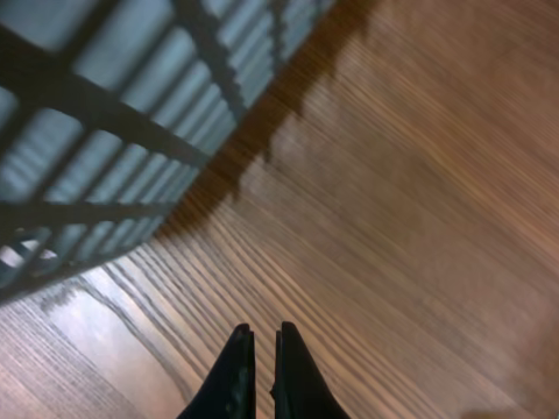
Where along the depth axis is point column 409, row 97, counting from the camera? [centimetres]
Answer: Roughly 26.9 centimetres
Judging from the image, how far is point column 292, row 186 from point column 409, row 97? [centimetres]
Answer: Roughly 10.3 centimetres
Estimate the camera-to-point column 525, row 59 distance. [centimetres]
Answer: Roughly 26.3 centimetres
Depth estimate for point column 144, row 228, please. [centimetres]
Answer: Roughly 26.4 centimetres
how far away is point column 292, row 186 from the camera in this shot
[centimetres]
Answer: Roughly 27.3 centimetres
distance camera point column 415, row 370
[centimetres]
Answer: Roughly 25.8 centimetres
